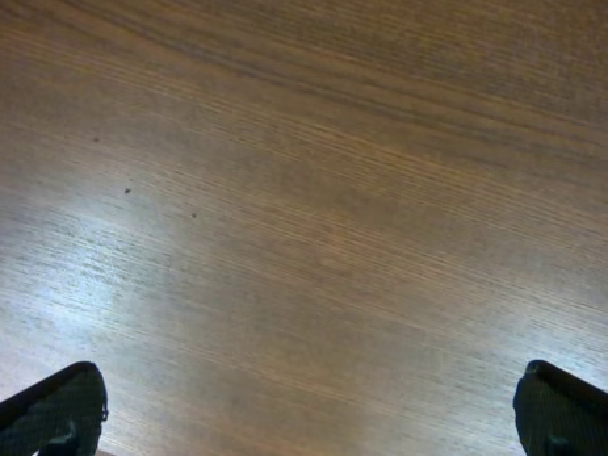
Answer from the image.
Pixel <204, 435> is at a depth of 12.2 in.
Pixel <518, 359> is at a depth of 9.6 in.
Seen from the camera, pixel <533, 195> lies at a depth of 8.3 in.
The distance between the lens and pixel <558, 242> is 8.6 in.
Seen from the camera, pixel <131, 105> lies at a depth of 9.2 in.
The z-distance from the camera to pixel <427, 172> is 8.6 in.
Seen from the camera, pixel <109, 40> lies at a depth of 8.8 in.
